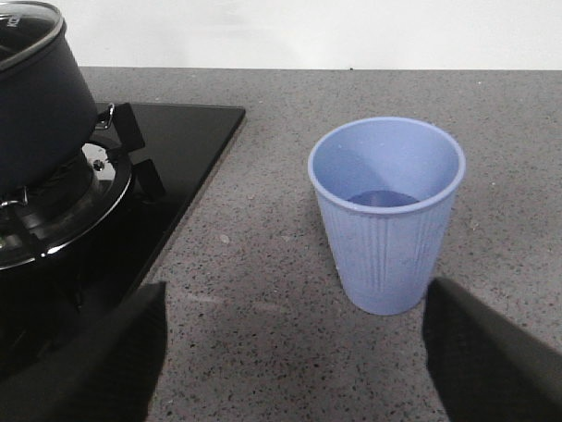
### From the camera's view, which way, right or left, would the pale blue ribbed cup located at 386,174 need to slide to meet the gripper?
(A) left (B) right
(A)

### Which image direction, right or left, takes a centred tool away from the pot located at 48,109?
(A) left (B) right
(B)

